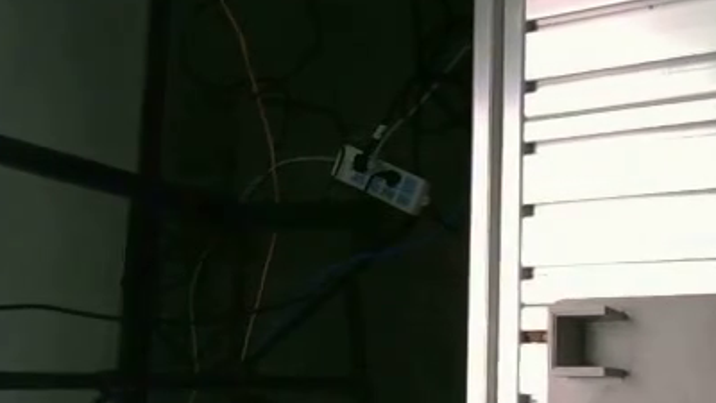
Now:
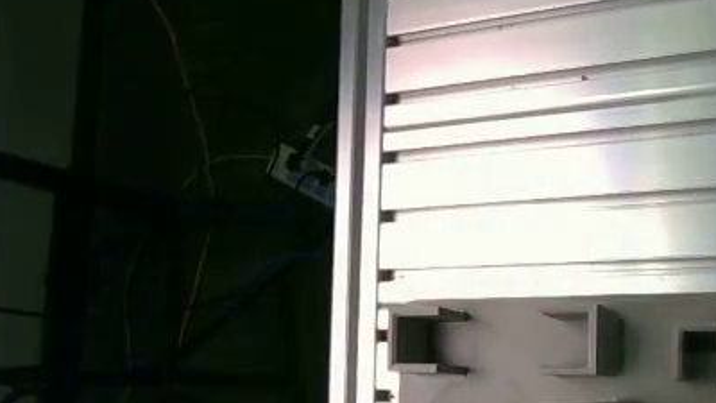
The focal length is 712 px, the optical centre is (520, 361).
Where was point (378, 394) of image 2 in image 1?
[521, 399]
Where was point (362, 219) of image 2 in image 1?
[501, 213]
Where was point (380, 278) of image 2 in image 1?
[522, 276]
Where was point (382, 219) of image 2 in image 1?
[523, 213]
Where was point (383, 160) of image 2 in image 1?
[524, 151]
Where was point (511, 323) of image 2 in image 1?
[673, 322]
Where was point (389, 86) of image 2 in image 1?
[528, 73]
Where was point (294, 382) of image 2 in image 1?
[361, 385]
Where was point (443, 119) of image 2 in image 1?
[589, 106]
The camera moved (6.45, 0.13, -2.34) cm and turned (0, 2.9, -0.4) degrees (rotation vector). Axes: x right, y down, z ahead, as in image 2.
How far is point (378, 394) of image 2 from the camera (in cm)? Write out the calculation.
Match in image 1: (521, 399)
Lens distortion: small
Corrected for the turn = (521, 399) rotated by (0, -2.9, 0.4) degrees = (485, 399)
Disparity in x = 485 - 378 = 107 px
Pixels from centre = 485 - 520 = -35 px
Depth = (focal length * move right - pixels from centre * move ahead) / disparity = (712 * 6.45 - (-35) * (-2.34)) / 107 = (4592.4 - 81.9) / 107 = 4510.5 / 107 = 42.2 cm
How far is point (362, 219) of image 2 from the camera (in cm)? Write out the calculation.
Match in image 1: (501, 213)
Lens distortion: small
Corrected for the turn = (501, 213) rotated by (0, -2.9, 0.4) degrees = (466, 212)
Disparity in x = 466 - 362 = 104 px
Pixels from centre = 466 - 520 = -54 px
Depth = (focal length * move right - pixels from centre * move ahead) / disparity = (712 * 6.45 - (-54) * (-2.34)) / 104 = (4592.4 - 126.36) / 104 = 4466.04 / 104 = 42.9 cm
